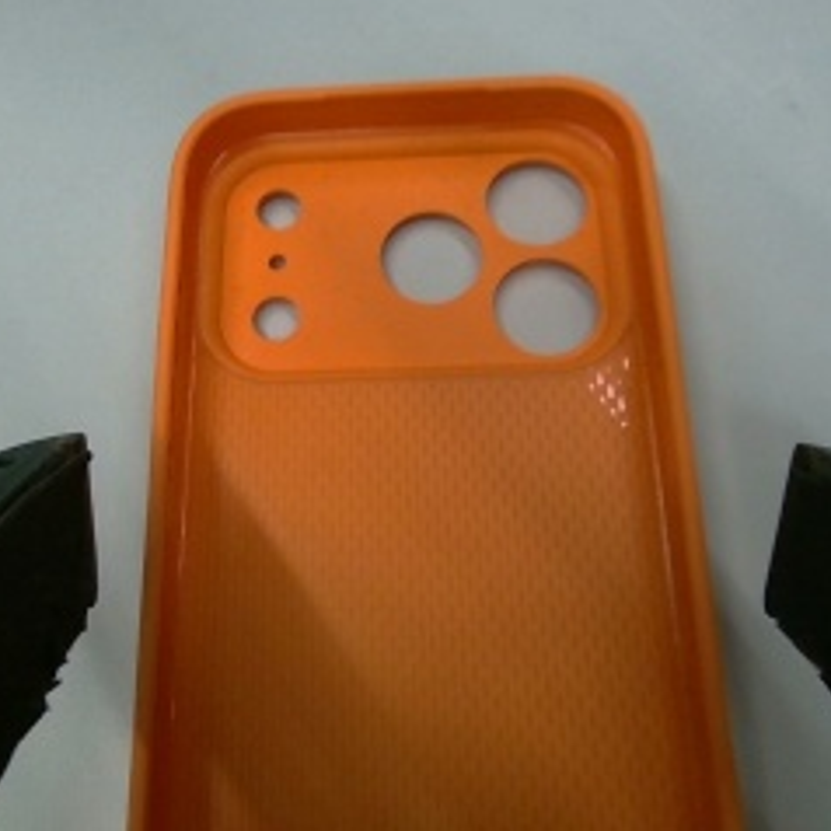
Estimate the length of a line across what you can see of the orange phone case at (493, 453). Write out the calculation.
Physical size ≈ 7.9 cm
Edge pixels: (151, 453), (689, 453)
Size in pixels = 689 - 151 = 538 px
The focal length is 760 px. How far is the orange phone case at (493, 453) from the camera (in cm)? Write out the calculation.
Depth = focal length × physical size / size in pixels = 760 × 7.9 / 538 = 11.2 cm
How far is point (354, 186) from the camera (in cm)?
13.3
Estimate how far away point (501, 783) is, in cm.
10.2
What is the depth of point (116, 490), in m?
0.12
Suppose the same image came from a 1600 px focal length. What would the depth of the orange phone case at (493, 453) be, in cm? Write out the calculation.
Depth = focal length × physical size / size in pixels = 1600 × 7.9 / 538 = 23.5 cm
